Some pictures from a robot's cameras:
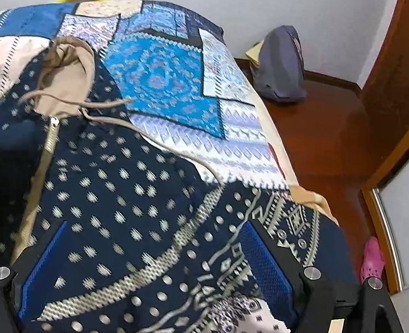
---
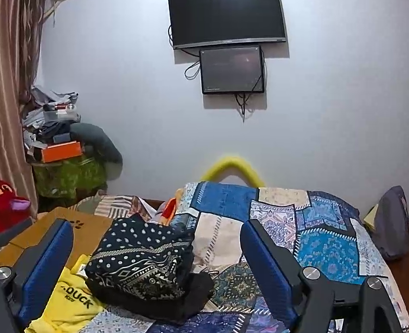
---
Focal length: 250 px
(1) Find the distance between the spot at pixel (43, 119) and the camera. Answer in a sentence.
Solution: The distance between the lens and the spot at pixel (43, 119) is 1.564 m.
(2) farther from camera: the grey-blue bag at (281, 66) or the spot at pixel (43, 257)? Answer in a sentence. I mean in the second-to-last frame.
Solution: Between the spot at pixel (43, 257) and the grey-blue bag at (281, 66), the one that lies farther from the camera is the grey-blue bag at (281, 66).
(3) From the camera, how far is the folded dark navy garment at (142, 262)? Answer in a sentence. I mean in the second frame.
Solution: The camera depth at the folded dark navy garment at (142, 262) is 0.450 m.
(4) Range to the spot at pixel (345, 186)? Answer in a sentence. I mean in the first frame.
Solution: The photo places the spot at pixel (345, 186) at a depth of 1.085 m.
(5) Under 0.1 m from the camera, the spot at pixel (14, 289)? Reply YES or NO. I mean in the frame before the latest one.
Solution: YES
